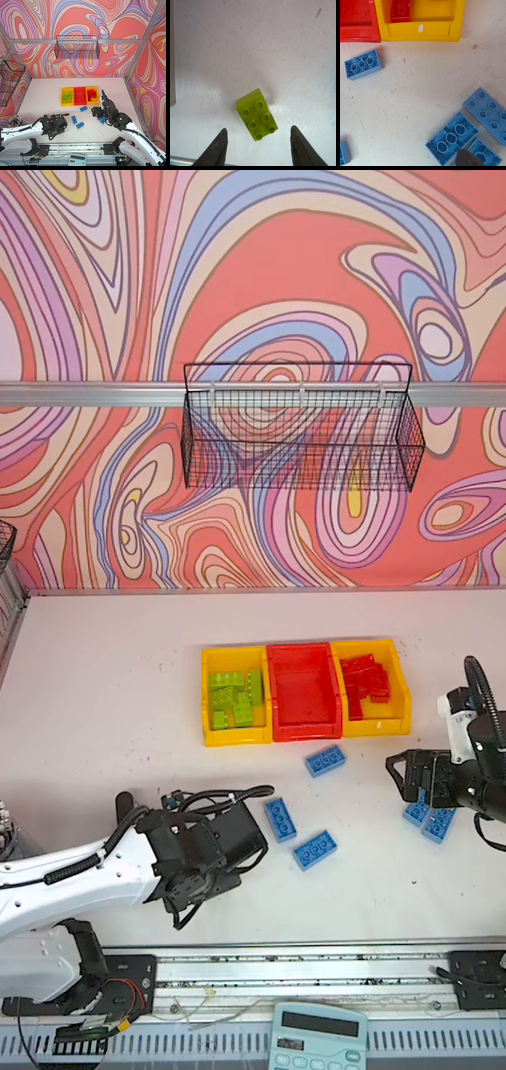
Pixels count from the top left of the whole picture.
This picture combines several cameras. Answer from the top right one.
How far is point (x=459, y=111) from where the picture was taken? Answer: 24.8 centimetres.
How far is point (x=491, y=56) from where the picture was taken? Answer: 28.1 centimetres.
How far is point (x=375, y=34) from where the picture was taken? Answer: 26.1 centimetres.
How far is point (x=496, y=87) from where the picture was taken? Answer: 27.4 centimetres.
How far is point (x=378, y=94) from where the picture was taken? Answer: 28.5 centimetres.
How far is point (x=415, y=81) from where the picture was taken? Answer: 28.4 centimetres.
